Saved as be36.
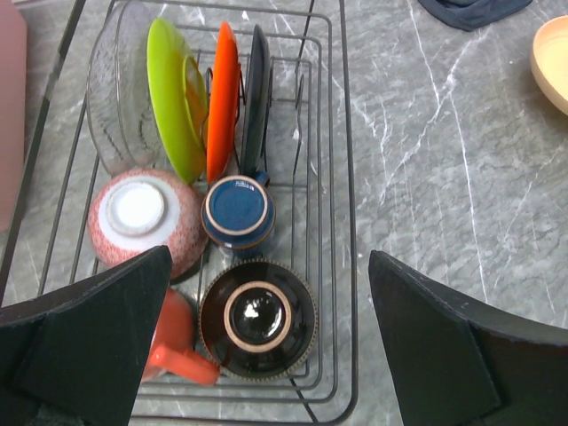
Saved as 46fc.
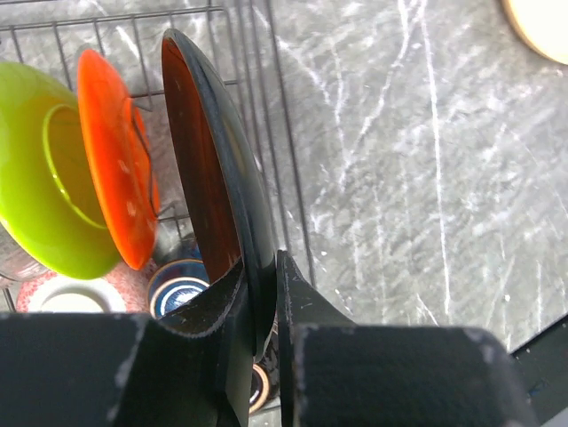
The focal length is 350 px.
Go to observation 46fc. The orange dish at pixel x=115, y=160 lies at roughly 0.190 m from the camera.
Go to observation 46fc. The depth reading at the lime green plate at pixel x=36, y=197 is 0.189 m.
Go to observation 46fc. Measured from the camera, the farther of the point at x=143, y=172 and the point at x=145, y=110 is the point at x=145, y=110.
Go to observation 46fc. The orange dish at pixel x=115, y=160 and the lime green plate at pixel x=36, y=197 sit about 0.048 m from each other.
